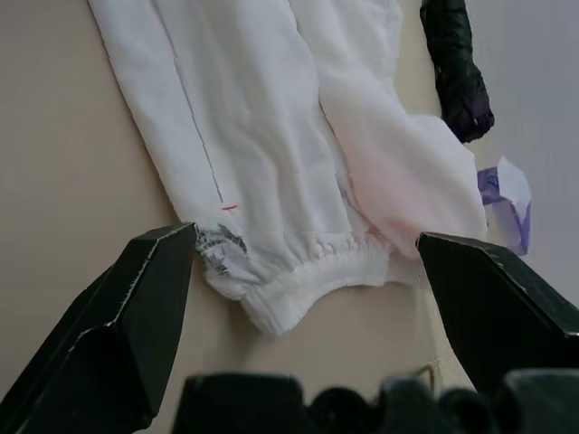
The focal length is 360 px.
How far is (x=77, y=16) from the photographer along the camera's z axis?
0.481 ft

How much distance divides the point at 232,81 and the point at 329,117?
88 mm

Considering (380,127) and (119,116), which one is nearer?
(119,116)

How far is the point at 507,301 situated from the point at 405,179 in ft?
0.606

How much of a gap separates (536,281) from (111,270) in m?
0.078

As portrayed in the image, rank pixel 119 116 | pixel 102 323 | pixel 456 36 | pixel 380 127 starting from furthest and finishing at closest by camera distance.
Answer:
pixel 456 36, pixel 380 127, pixel 119 116, pixel 102 323

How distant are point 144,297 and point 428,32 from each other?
0.684 metres

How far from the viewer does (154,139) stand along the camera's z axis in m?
0.150

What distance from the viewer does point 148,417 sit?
0.066 m

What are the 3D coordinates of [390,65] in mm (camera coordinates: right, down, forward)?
(84, -120, 282)

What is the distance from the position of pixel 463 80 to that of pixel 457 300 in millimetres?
568

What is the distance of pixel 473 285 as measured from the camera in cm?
7.4

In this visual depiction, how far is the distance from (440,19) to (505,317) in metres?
0.665

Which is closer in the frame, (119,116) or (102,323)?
(102,323)

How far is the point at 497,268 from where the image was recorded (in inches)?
2.66

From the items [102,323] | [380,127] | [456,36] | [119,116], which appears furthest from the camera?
[456,36]

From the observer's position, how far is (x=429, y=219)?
0.797 ft

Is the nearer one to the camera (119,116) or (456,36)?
(119,116)

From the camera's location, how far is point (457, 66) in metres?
0.560

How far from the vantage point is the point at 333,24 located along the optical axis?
25.1 centimetres

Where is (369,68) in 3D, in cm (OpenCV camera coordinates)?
(6.3, -11.0, 26.4)

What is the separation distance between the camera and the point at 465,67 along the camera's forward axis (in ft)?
1.829

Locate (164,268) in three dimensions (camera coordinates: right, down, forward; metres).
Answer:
(-0.025, 0.011, 0.074)
